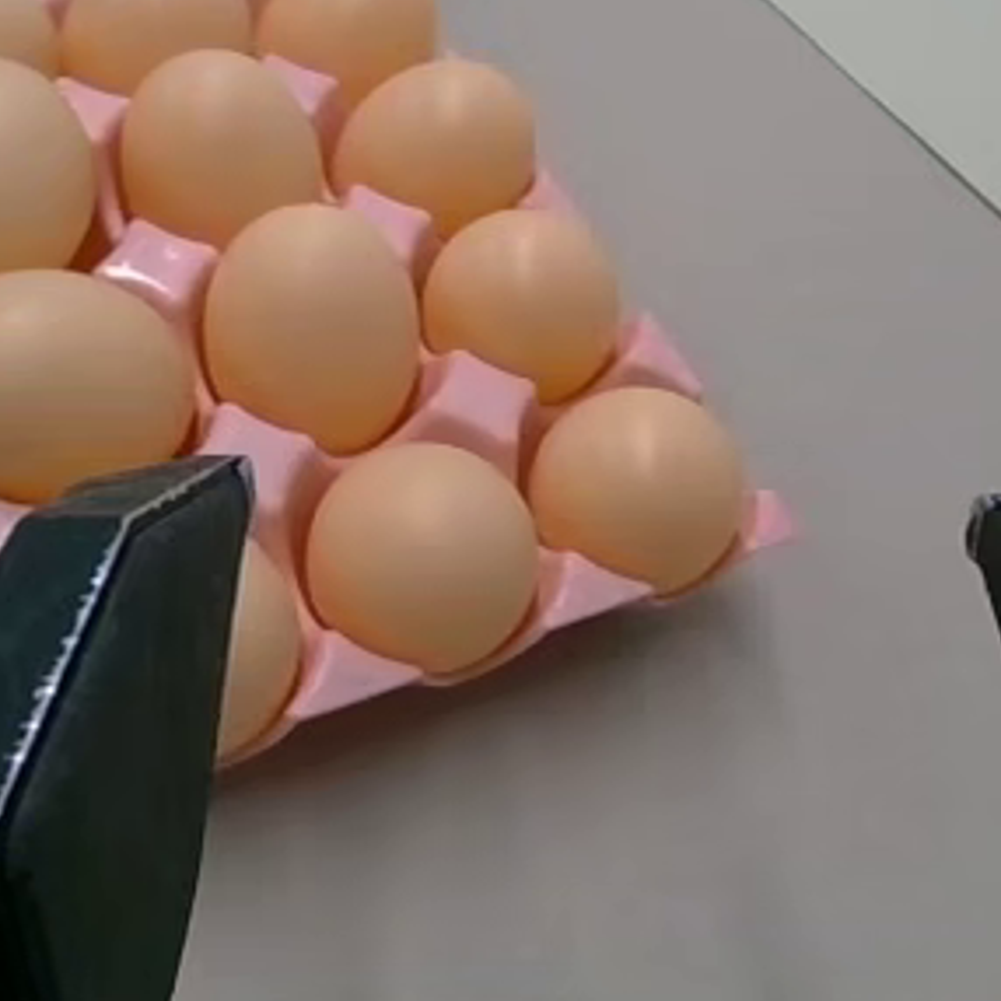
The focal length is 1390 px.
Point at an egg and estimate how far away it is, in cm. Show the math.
Location: (418, 540)
Edges: (315, 513), (532, 592)
Apparent size = sqrt((532 - 315)**2 + (592 - 513)**2) = 231 px
Physical size ~ 3.9 cm
Depth = focal length * physical size / apparent size = 1390 * 3.9 / 231 = 23.5 cm
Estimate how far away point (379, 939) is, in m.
0.215
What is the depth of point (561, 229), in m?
0.282
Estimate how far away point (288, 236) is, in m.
0.256
